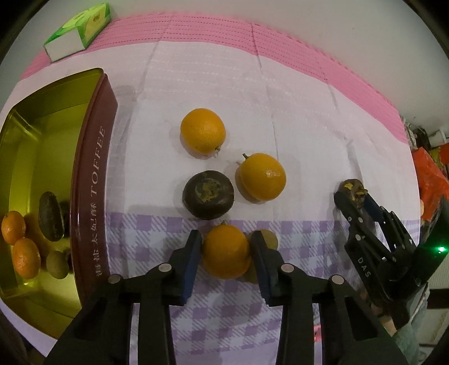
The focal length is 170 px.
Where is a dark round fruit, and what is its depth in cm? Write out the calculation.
Location: (208, 194)
Edge pixels: (189, 211), (228, 178)
Apparent size = sqrt((228 - 189)**2 + (211 - 178)**2) = 51 px
Real size ~ 3.8 cm
Depth = focal length * real size / apparent size = 170 * 3.8 / 51 = 12.7 cm
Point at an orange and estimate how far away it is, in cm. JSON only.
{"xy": [225, 253], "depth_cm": 10.7}
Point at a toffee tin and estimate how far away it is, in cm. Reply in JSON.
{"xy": [92, 185], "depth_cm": 10.1}
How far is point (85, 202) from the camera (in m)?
0.089
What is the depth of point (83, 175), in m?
0.088
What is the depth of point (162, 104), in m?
0.152
